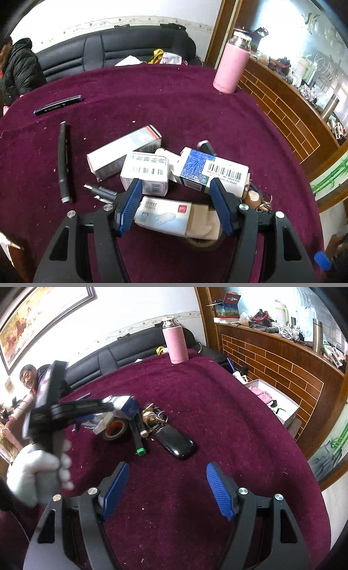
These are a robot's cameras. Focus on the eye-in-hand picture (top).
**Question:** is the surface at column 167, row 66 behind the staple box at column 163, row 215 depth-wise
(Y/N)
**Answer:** Y

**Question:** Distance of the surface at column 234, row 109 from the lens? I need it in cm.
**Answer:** The surface at column 234, row 109 is at a depth of 28.6 centimeters.

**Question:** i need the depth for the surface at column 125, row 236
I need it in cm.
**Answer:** The surface at column 125, row 236 appears at a camera distance of 11.2 centimeters.

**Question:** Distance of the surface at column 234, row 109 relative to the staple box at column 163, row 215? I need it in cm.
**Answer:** The Euclidean distance from the staple box at column 163, row 215 to the surface at column 234, row 109 measures 27.7 centimeters.

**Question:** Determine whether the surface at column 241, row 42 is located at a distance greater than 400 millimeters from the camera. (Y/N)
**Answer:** N

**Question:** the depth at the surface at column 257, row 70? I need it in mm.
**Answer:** In this image, the depth of the surface at column 257, row 70 is roughly 669 millimeters.

